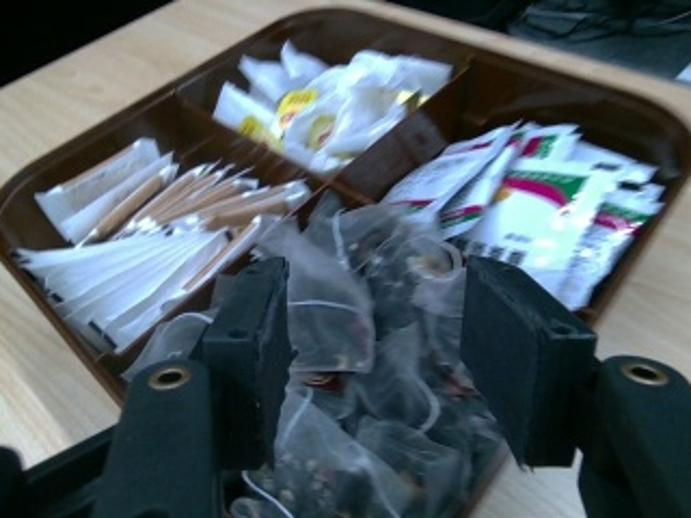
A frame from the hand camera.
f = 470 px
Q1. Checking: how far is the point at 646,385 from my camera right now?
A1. 0.064 m.

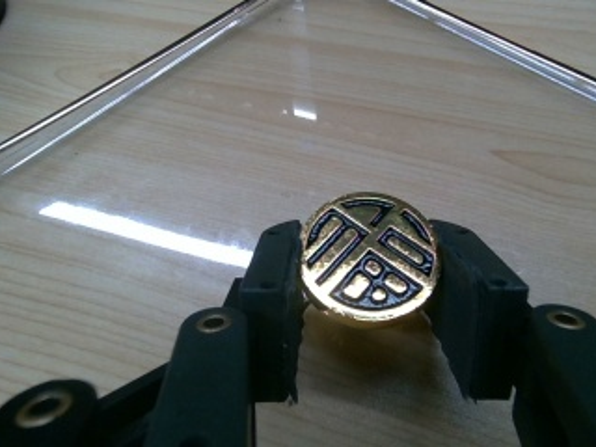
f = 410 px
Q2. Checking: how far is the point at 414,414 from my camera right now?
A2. 0.101 m.

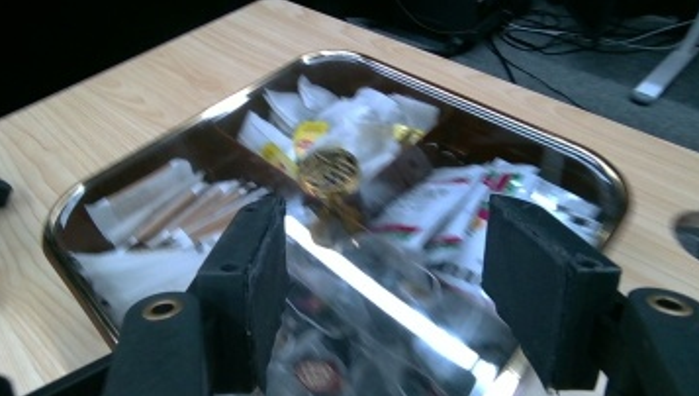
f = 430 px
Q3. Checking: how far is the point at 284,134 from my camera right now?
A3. 0.310 m.

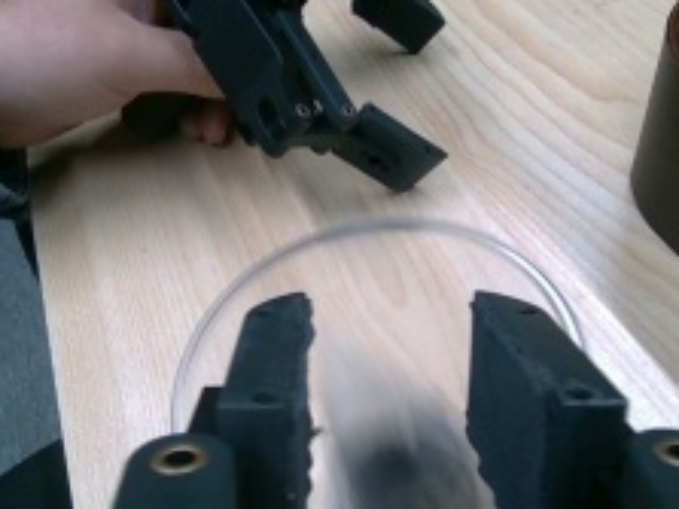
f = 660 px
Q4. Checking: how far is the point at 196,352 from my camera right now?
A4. 0.235 m.

